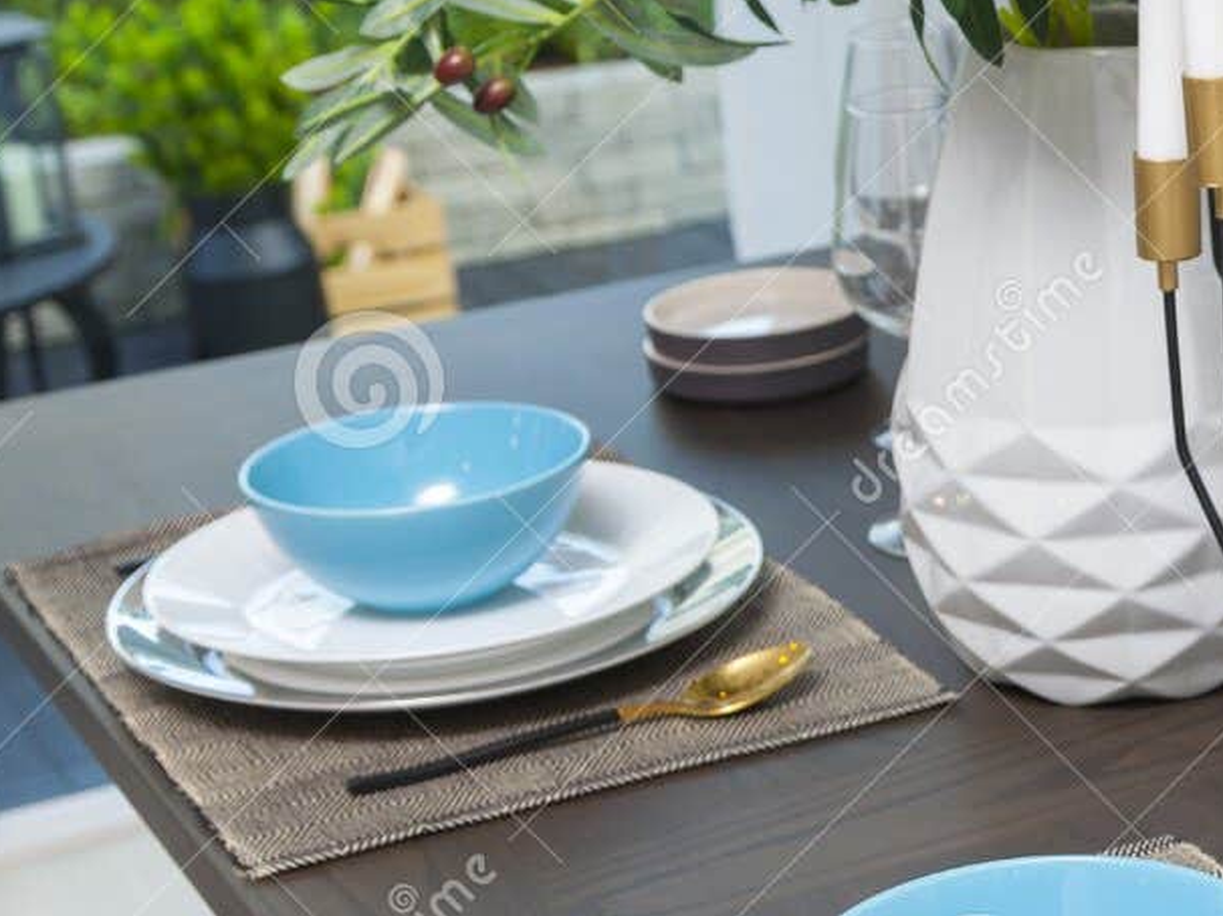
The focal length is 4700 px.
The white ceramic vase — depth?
About 1.91 m
